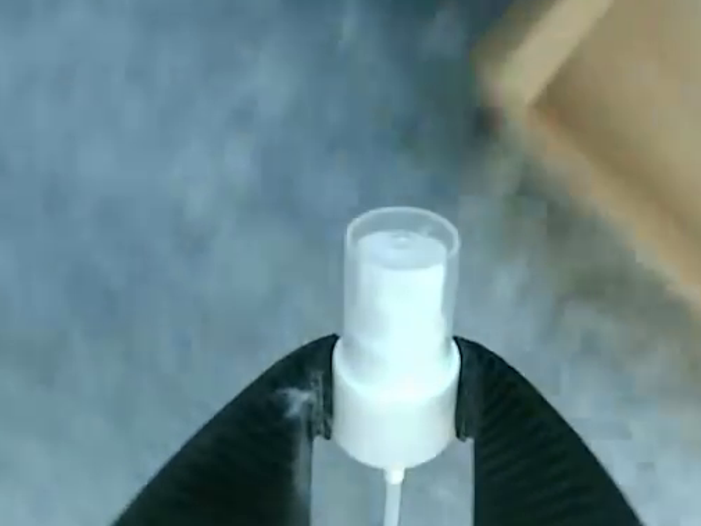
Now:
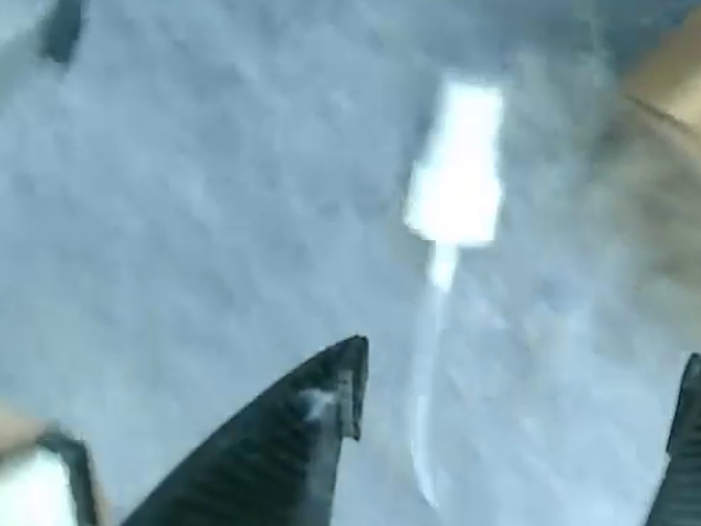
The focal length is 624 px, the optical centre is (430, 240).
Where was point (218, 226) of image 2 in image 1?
[13, 277]
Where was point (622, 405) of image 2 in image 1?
hidden
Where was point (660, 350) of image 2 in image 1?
[585, 392]
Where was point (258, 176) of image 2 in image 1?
[47, 213]
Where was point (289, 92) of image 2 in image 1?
[60, 103]
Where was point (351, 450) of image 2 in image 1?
hidden
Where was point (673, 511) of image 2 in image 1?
on the gripper
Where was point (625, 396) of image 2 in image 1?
hidden
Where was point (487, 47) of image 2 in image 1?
[303, 27]
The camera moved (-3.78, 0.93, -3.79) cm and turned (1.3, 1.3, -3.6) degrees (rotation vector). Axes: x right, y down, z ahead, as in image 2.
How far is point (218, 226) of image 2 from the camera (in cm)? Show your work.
In image 1: (13, 277)
Lens distortion: small
Without the rotation = (13, 277) rotated by (-1.3, -1.3, 3.6) degrees = (-10, 265)
Parallax in x = -10 - 218 = -228 px
Pixels from centre = -10 - 430 = -440 px
Depth = (focal length * move right - pixels from centre * move ahead) / parallax = (624 * (-3.78) - (-440) * (-3.79)) / (-228) = (-2358.72 - 1667.6) / (-228) = -4026.32 / (-228) = 17.7 cm
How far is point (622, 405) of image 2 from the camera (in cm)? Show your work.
In image 1: hidden, so can't triangulate
Depth by eye: about 19.9 cm
